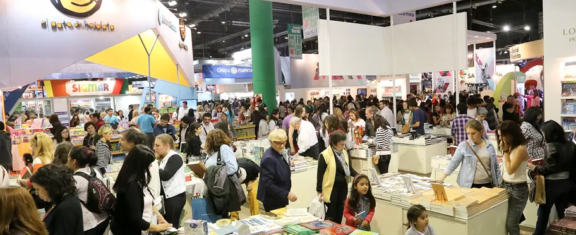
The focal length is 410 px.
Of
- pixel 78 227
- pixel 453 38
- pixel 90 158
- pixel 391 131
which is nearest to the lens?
pixel 78 227

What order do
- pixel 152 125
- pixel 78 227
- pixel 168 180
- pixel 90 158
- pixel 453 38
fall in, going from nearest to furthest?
pixel 78 227
pixel 90 158
pixel 168 180
pixel 453 38
pixel 152 125

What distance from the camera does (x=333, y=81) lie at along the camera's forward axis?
786 inches

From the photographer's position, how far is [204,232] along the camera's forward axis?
2.93 metres

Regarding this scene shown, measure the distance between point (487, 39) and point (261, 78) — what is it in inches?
326

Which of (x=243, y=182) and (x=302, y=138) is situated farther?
(x=302, y=138)

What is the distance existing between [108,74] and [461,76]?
14.7 metres

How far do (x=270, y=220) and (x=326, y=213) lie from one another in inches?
35.8

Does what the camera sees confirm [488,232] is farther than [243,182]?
No

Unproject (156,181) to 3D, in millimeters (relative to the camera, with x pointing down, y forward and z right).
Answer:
(534, 3491, -1085)

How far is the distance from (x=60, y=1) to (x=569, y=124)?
9.01m

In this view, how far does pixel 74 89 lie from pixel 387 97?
13.3m

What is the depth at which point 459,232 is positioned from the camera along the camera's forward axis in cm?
321

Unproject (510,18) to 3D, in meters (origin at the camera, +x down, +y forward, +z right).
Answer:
(-5.07, 20.33, 11.35)

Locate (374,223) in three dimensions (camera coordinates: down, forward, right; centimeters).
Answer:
(102, 391, 84)

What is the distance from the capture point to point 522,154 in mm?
3356

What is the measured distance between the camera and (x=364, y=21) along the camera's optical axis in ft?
72.9

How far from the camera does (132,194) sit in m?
2.77

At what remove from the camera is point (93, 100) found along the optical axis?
1625 centimetres

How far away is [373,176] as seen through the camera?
397 centimetres

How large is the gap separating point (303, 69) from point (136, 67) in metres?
9.82

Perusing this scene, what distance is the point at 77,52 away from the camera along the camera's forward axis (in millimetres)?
8209
